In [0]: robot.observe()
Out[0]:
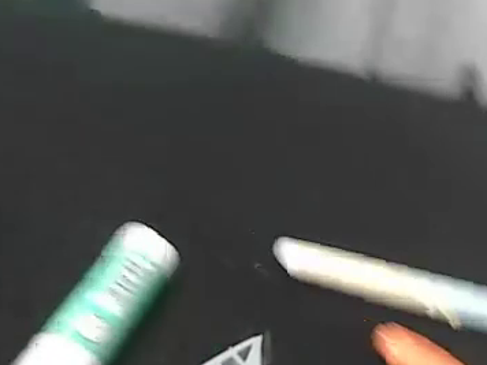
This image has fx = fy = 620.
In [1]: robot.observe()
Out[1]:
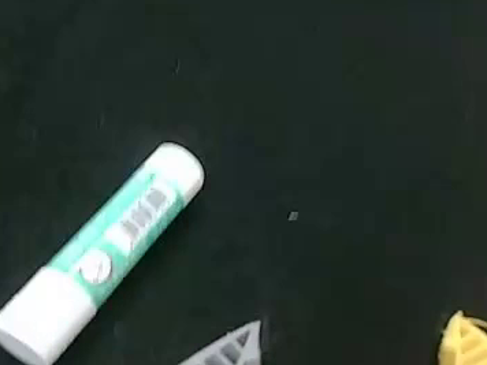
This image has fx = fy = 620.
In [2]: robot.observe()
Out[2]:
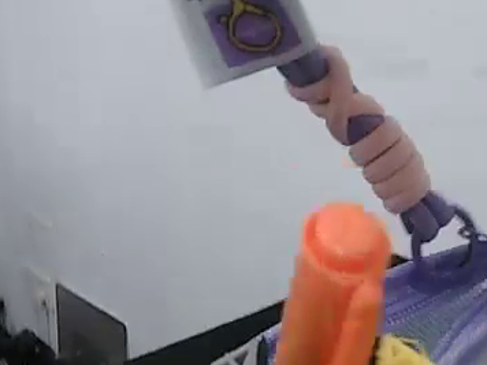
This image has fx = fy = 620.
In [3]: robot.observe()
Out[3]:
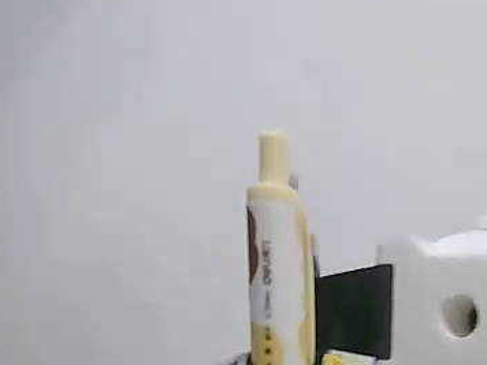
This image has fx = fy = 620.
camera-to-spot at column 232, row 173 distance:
98.4 centimetres.
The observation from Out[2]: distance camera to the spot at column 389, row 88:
74.2 centimetres.
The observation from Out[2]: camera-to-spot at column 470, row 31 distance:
64.7 centimetres.
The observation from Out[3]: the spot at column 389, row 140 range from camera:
83.3 centimetres.
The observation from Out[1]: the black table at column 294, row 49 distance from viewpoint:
29.7 centimetres.
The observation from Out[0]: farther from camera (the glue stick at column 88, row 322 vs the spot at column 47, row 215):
The spot at column 47, row 215.
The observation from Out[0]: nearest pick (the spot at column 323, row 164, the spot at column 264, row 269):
The spot at column 264, row 269.
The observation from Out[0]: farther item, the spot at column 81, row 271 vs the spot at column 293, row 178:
The spot at column 293, row 178.
